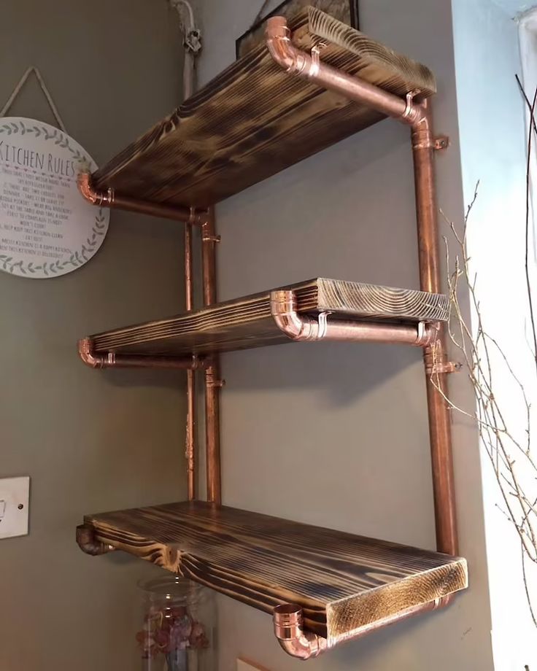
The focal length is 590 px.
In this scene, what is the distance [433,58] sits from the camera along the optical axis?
0.78 metres

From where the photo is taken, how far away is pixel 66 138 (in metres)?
1.13

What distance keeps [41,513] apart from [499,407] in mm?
777

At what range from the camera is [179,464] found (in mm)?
1217

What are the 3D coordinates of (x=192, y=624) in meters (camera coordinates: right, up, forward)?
(-0.14, -0.52, 1.07)

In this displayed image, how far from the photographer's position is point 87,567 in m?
1.08

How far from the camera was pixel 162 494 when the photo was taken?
46.6 inches

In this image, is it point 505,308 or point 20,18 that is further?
point 20,18

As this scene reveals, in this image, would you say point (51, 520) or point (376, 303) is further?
point (51, 520)

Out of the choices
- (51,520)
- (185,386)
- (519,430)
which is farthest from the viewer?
(185,386)

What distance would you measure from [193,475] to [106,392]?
0.24 metres

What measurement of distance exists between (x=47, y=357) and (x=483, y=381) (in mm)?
749

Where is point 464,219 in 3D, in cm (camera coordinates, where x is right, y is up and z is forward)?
(25, 15, 74)

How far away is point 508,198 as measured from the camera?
2.68 feet

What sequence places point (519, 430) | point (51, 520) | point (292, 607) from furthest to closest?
1. point (51, 520)
2. point (519, 430)
3. point (292, 607)

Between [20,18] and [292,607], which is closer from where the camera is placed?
[292,607]

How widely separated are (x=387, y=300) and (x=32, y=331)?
687 mm

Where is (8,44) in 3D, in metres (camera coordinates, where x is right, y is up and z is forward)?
(-0.47, 0.53, 1.08)

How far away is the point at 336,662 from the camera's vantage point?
2.88 feet

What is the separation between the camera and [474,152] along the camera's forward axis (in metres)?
0.77

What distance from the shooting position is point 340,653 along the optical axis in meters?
0.87

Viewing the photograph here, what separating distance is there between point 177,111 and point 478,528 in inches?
26.3

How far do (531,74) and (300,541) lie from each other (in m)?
0.76
